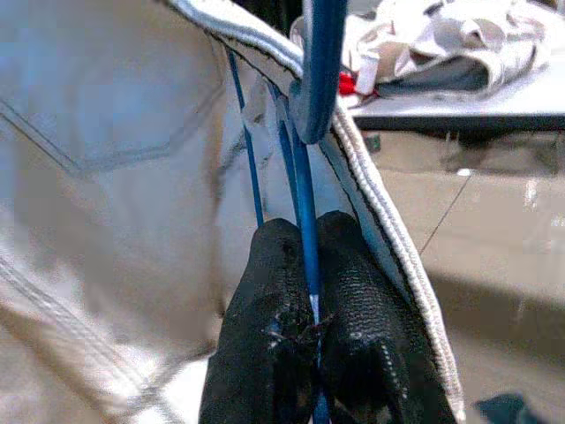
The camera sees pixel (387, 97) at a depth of 52.8 cm.
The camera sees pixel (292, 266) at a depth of 6.9 cm.
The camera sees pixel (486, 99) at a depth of 44.5 cm.
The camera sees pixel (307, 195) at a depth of 8.1 cm.
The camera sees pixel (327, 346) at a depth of 6.0 cm.
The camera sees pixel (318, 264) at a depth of 7.3 cm.
